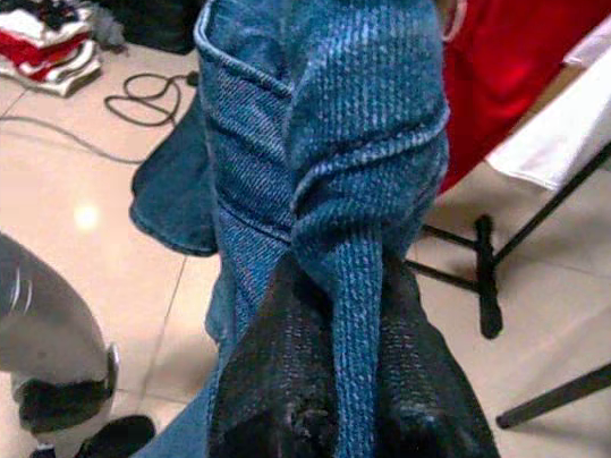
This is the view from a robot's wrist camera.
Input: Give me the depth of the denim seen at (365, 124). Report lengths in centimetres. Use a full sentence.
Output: The range from the camera to the denim seen at (365, 124) is 6.9 cm.
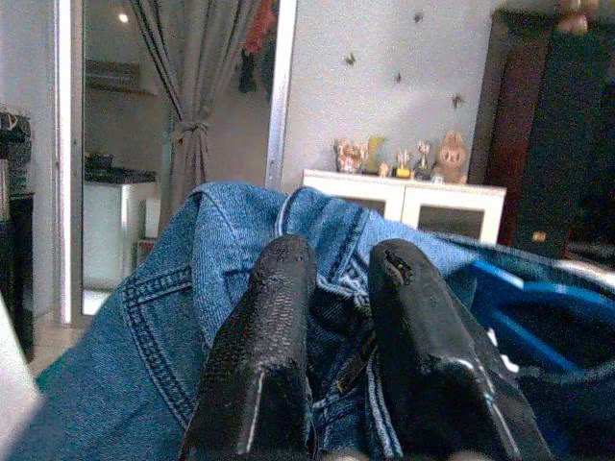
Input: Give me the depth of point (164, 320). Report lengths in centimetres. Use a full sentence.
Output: The range from the camera to point (164, 320) is 11.5 cm.
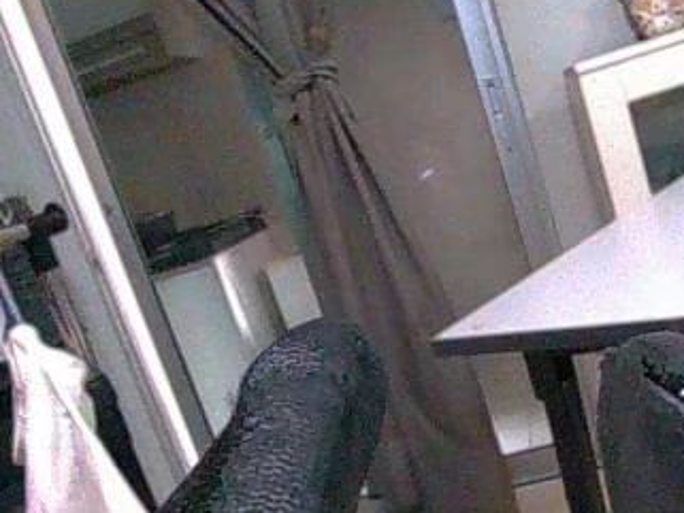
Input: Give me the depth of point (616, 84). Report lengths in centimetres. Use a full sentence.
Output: The range from the camera to point (616, 84) is 123.0 cm.
